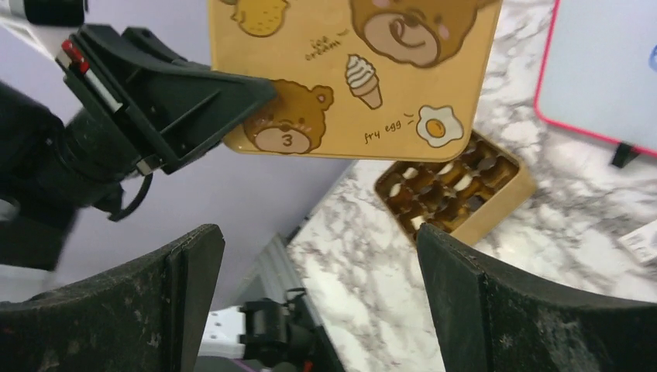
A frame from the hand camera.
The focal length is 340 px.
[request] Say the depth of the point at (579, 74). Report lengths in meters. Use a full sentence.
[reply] The z-distance from the camera to the point at (579, 74) is 0.405 m.
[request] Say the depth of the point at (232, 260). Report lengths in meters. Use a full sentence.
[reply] The z-distance from the camera to the point at (232, 260) is 0.804 m.
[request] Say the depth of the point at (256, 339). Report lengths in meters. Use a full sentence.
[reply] The z-distance from the camera to the point at (256, 339) is 0.487 m.
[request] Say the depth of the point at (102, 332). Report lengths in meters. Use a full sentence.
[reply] The z-distance from the camera to the point at (102, 332) is 0.071 m.
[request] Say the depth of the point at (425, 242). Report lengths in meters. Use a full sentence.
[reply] The z-distance from the camera to the point at (425, 242) is 0.133 m.
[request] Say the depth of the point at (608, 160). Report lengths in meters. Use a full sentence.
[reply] The z-distance from the camera to the point at (608, 160) is 0.409 m.
